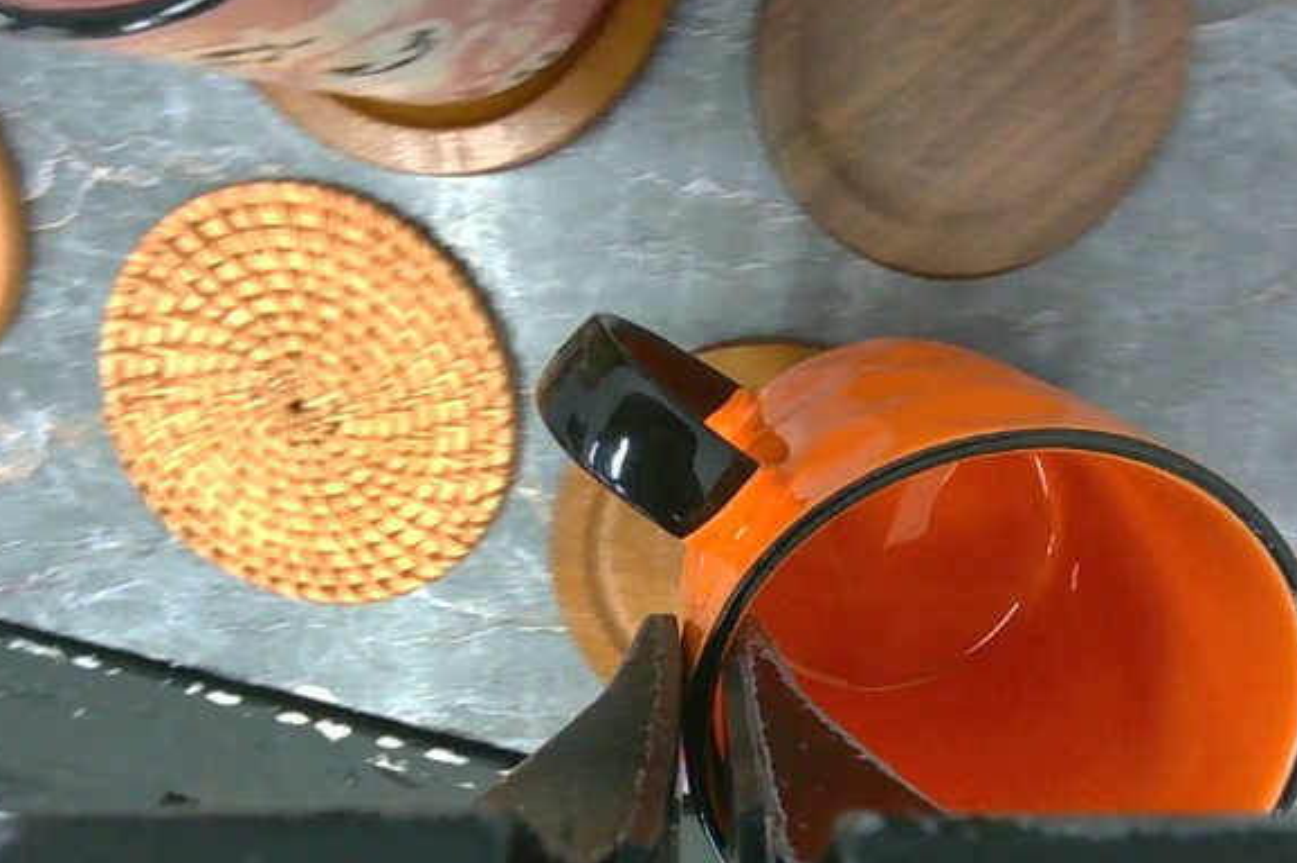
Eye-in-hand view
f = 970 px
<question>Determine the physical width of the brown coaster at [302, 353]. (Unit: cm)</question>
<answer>10.6 centimetres</answer>
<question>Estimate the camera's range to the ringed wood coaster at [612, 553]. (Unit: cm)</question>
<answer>24.6 centimetres</answer>
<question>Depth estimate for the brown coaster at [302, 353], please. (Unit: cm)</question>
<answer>23.7 centimetres</answer>
